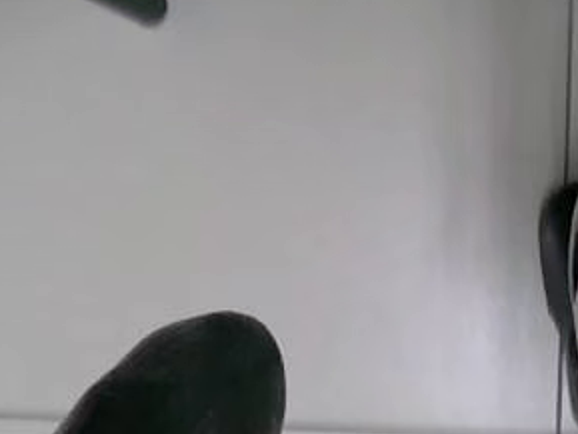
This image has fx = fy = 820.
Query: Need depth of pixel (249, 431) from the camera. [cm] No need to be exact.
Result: About 9 cm from the camera.
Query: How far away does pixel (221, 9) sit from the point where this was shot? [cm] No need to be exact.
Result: Maybe 66 cm.
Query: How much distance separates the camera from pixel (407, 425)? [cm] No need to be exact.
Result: Roughly 63 cm.
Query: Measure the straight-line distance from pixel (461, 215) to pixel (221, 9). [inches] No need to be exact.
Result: Looks like 9 in.
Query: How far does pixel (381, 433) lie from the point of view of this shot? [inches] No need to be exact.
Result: I'd estimate 26 in.
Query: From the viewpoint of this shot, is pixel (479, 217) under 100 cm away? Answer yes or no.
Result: yes
